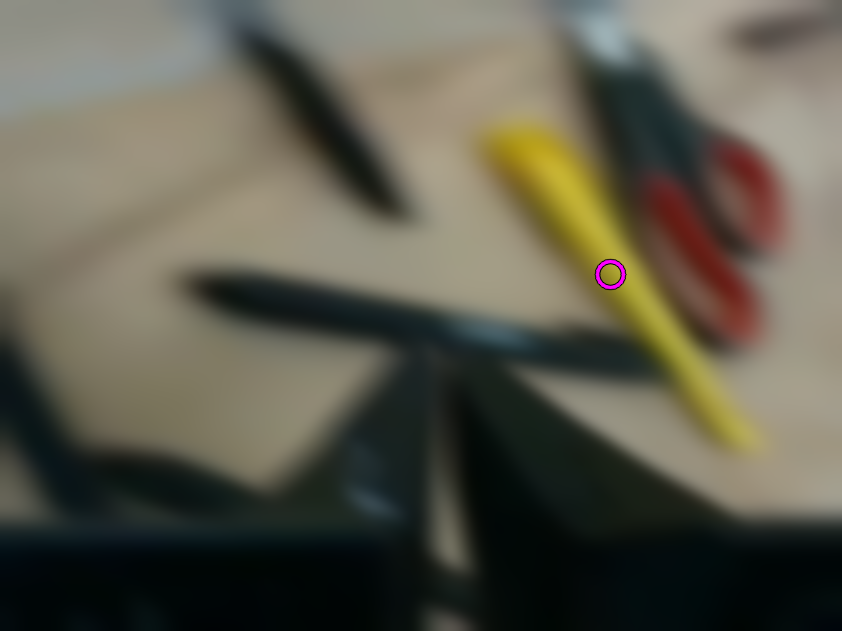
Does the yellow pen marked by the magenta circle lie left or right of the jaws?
right
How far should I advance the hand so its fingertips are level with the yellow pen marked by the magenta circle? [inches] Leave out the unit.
4.7
